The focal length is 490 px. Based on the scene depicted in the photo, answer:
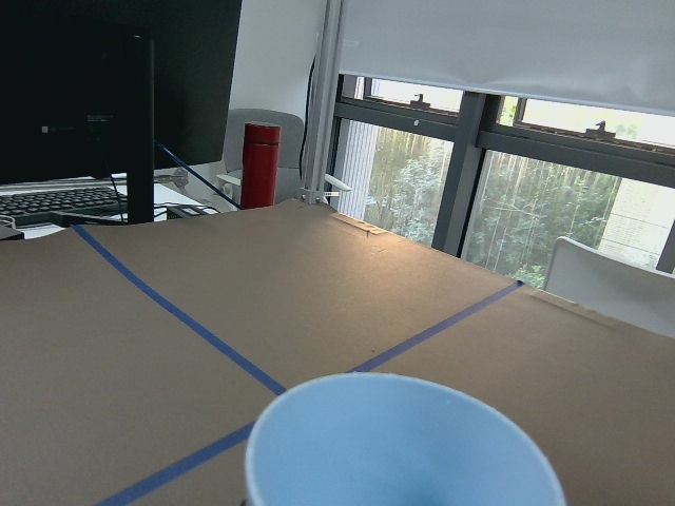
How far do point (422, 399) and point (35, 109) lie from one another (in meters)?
0.66

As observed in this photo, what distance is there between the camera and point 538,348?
1.551ft

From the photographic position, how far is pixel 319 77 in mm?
768

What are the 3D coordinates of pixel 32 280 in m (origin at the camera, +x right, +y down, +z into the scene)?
(-0.291, 0.028, 0.462)

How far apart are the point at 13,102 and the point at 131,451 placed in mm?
529

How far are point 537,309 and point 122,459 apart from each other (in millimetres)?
452

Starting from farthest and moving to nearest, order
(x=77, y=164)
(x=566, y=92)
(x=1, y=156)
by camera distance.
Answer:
(x=566, y=92)
(x=77, y=164)
(x=1, y=156)

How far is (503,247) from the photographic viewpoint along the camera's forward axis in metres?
2.18

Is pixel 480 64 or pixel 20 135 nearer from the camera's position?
pixel 20 135

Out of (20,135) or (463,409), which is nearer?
(463,409)

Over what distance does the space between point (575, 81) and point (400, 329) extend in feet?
5.36

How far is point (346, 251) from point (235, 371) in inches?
12.02

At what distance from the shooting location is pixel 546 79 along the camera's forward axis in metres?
1.79

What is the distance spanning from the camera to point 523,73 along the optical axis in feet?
6.05

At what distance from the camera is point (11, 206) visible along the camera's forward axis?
2.860ft

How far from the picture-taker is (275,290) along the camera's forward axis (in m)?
0.51

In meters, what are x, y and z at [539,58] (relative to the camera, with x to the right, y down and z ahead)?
(0.747, -0.714, 1.799)

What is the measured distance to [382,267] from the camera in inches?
24.20

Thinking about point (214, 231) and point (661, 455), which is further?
point (214, 231)

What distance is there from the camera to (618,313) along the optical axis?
43.06 inches

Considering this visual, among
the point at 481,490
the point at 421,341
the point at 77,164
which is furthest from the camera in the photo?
the point at 77,164

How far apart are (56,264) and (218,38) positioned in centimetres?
51.4

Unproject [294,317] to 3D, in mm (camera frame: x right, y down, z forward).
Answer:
(-41, 64, 463)
